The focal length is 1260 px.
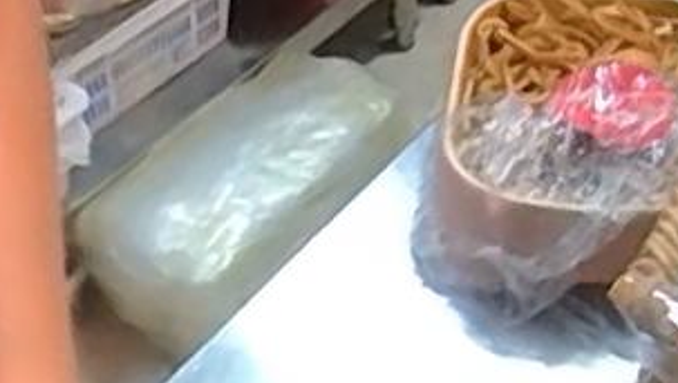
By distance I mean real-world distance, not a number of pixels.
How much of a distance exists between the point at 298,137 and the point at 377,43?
511mm

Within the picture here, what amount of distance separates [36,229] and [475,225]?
0.235 metres

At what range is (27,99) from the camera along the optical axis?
29.8cm

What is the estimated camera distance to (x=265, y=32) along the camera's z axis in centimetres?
177.2

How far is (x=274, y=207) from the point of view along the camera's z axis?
148.4 centimetres

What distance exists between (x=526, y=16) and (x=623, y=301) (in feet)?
0.773

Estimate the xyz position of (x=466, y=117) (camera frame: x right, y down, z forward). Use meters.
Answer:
(0.051, -0.030, 0.503)

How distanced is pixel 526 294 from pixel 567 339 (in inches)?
0.94

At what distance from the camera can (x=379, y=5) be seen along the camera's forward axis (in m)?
2.057

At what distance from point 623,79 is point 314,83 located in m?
1.211

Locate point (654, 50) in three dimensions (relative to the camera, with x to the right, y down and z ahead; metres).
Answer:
(0.132, -0.059, 0.522)

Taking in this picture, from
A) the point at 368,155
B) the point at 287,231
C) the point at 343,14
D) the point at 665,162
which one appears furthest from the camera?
the point at 343,14

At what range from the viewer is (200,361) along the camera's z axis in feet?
2.049

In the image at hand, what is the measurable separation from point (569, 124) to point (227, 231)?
3.387ft

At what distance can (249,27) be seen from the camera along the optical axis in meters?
1.763

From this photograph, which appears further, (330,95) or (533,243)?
(330,95)

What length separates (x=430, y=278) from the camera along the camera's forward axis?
1.649 feet

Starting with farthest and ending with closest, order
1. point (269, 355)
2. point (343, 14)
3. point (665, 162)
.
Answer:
point (343, 14), point (269, 355), point (665, 162)

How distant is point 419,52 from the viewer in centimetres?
209.6

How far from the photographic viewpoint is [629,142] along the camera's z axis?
0.471 metres

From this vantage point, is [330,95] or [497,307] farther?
[330,95]

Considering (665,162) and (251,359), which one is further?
(251,359)

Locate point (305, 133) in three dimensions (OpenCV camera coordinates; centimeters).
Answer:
(-4.2, -7.3, 159.4)
